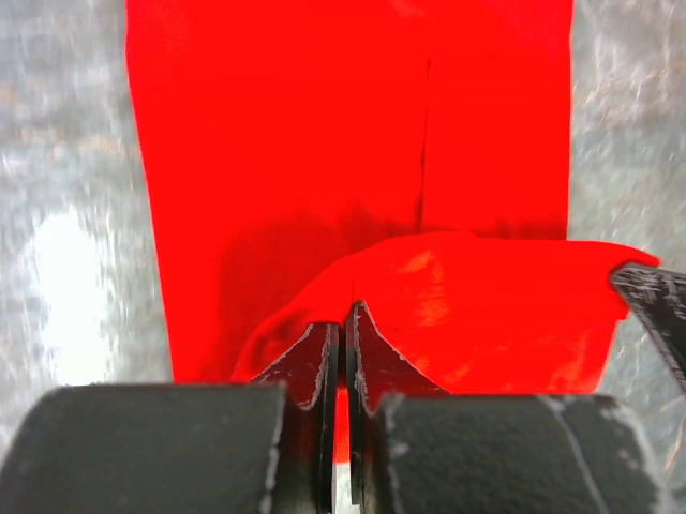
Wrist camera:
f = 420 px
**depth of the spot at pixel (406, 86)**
That's 21.9 cm.

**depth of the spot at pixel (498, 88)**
That's 23.9 cm.

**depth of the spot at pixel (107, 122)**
That's 17.3 cm.

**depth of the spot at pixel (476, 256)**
That's 21.2 cm.

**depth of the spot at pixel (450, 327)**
That's 22.1 cm.

